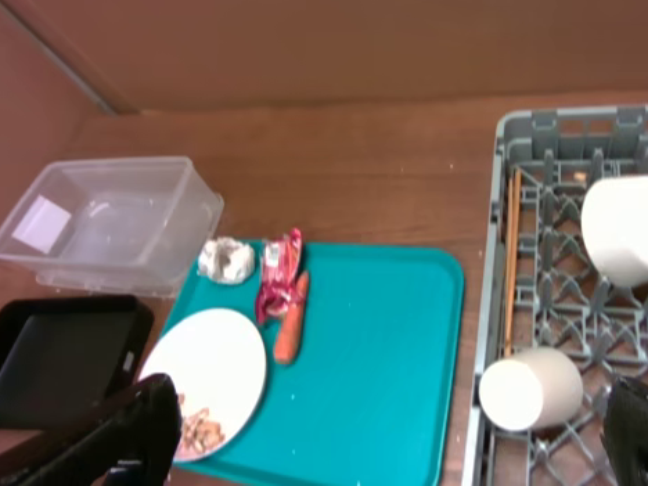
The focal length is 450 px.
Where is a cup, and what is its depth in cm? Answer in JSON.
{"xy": [636, 216], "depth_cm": 42.5}
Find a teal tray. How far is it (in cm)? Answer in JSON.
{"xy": [346, 425], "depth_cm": 50.8}
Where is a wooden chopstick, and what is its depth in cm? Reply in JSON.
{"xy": [515, 183], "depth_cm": 58.8}
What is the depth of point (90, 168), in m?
0.750
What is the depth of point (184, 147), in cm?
86.8
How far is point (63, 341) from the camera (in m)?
0.687
